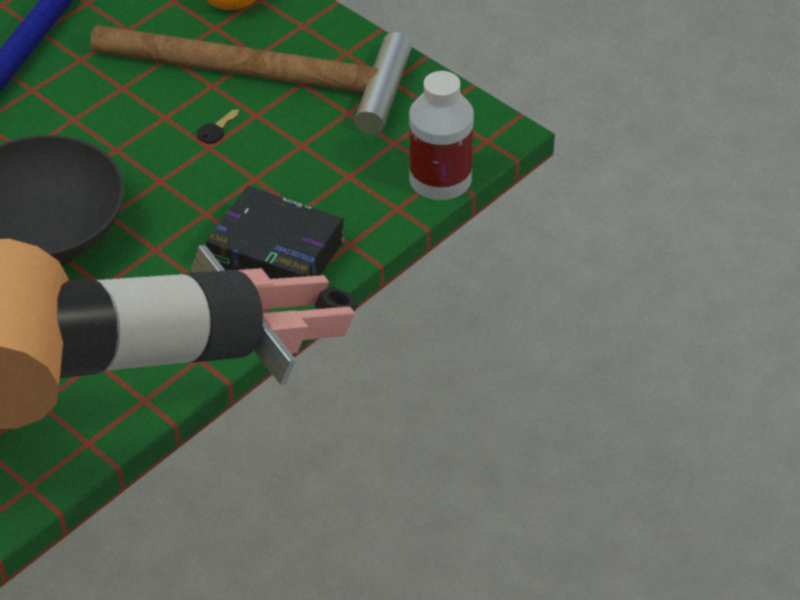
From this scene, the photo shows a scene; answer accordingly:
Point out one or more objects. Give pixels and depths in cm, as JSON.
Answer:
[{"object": "hammer", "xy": [273, 65], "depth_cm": 175.3}, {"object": "bottle", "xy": [440, 139], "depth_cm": 161.5}]

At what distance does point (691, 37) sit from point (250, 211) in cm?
178.1

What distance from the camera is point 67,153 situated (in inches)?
65.64

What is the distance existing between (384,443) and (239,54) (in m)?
1.018

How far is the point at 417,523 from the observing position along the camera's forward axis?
101.85 inches

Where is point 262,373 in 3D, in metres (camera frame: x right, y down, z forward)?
(-0.110, 0.059, 1.560)

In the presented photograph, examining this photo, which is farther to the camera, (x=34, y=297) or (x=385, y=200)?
(x=385, y=200)

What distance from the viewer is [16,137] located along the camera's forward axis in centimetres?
172.2

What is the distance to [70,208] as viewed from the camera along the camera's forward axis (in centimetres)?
165.7

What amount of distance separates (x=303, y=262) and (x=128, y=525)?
109.7 centimetres

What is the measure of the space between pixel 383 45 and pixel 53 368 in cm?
64.0

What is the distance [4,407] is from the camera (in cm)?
124.6

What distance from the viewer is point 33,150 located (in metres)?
1.667

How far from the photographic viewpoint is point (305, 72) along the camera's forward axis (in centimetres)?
174.8

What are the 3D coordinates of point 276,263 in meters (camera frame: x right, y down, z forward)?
(-0.100, -0.030, 1.579)

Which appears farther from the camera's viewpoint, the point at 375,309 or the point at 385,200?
the point at 375,309

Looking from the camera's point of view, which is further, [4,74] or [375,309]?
[375,309]

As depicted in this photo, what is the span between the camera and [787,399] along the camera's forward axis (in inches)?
107.37
